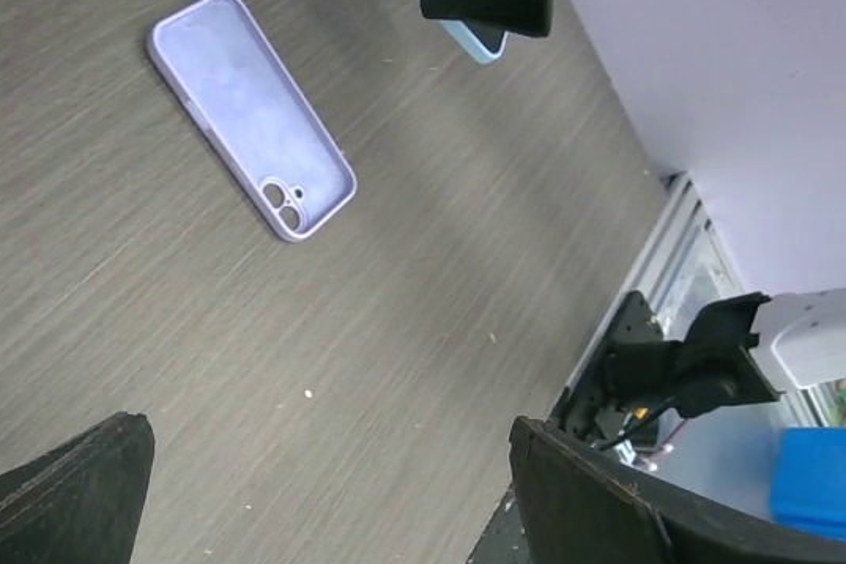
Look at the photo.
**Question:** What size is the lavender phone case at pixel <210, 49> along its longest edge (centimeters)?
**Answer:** 15.3 centimeters.

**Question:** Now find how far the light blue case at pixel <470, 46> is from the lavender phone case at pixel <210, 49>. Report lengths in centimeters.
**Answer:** 16.6 centimeters.

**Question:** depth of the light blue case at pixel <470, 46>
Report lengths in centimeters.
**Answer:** 39.9 centimeters.

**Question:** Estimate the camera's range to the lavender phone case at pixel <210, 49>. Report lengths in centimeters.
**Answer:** 37.9 centimeters.

